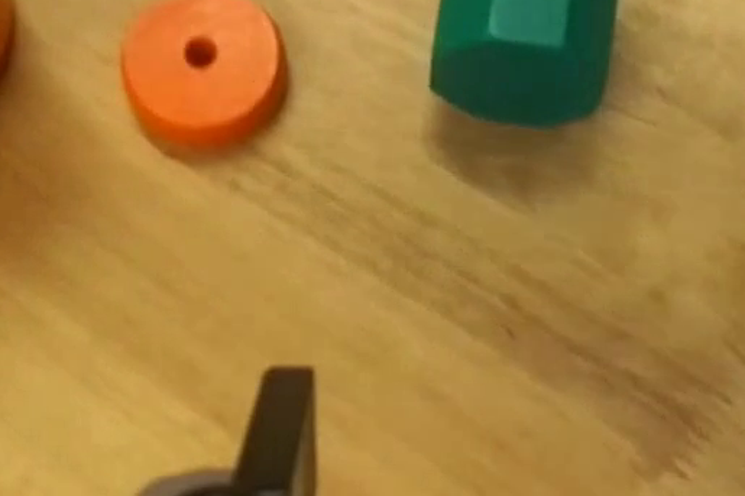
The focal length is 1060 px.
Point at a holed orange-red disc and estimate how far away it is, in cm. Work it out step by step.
Position in the image: (203, 45)
Endpoints: (125, 87), (282, 48)
Apparent size = √((282 - 125)² + (87 - 48)²) = 162 px
Actual size ≈ 3.6 cm
Depth = focal length · actual size / apparent size = 1060 · 3.6 / 162 = 23.6 cm
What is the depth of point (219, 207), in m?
0.241
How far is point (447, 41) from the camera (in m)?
0.219
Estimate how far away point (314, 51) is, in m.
0.250
